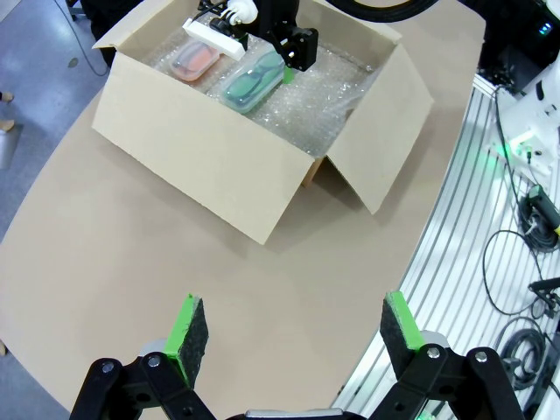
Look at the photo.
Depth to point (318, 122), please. 47.9 cm
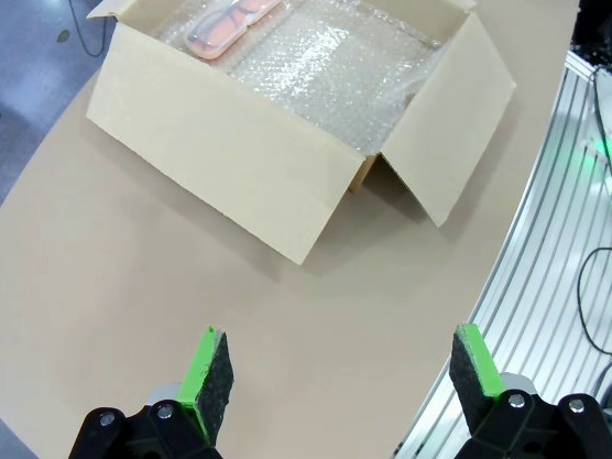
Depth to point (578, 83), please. 69.2 cm
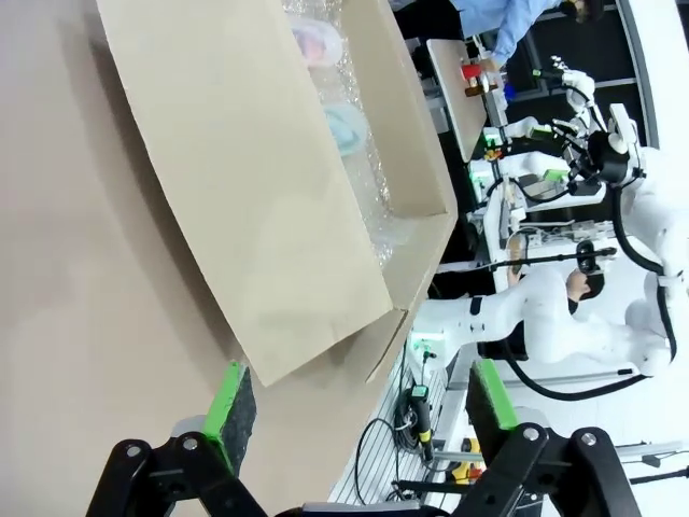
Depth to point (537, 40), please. 351.9 cm
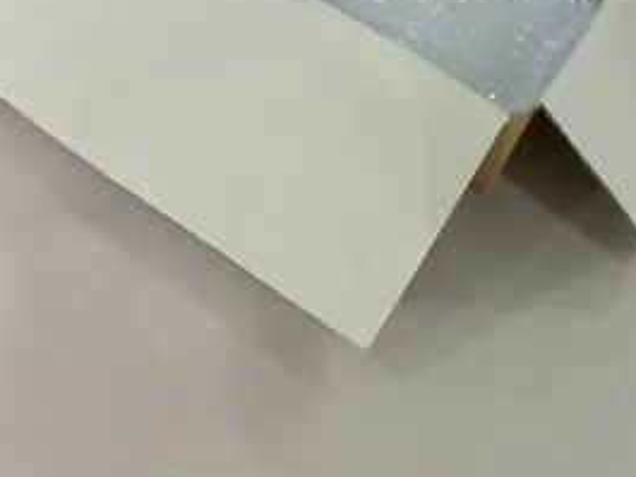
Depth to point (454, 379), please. 42.8 cm
